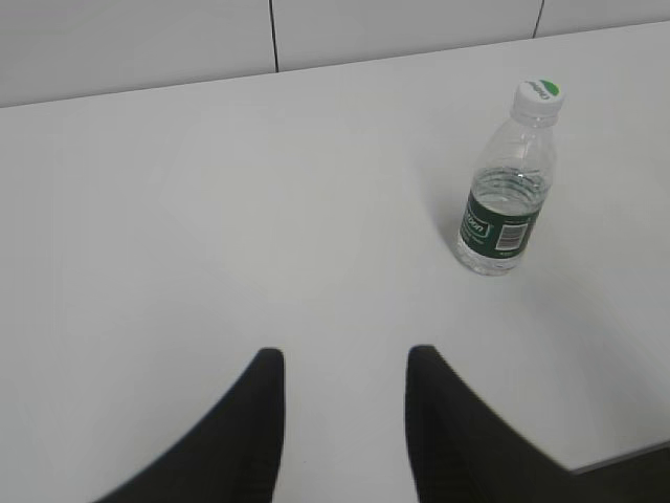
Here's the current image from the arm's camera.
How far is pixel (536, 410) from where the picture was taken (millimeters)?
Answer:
366 mm
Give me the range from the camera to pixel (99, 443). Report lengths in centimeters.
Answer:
35.9 cm
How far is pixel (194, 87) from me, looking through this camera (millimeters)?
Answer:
702 mm
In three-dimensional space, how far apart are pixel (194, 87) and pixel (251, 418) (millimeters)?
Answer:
679 mm
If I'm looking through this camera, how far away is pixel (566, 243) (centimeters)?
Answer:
47.8 cm
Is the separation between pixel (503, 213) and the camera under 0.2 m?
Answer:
no
